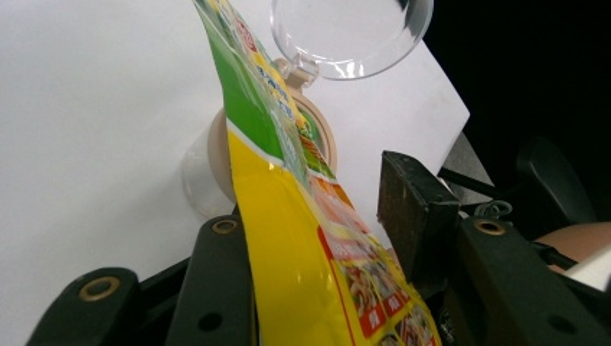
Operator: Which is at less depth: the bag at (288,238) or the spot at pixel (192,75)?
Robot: bag at (288,238)
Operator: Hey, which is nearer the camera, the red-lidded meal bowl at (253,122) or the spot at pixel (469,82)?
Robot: not in the image
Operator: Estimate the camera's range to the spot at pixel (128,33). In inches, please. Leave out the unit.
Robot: 9
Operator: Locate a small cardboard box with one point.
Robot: small cardboard box not found
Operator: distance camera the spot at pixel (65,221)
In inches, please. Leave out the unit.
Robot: 8
